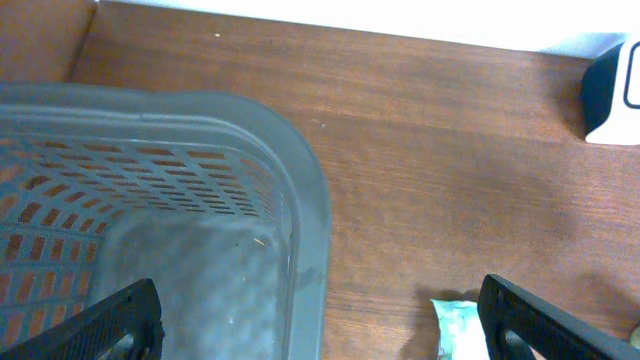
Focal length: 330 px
### On which side, left or right, of the fingers is the basket at (290, 170)?
left

### Given the gripper's current pointing direction, how far ahead of the fingertips is the basket at (290, 170), in meters? Round it.
0.09

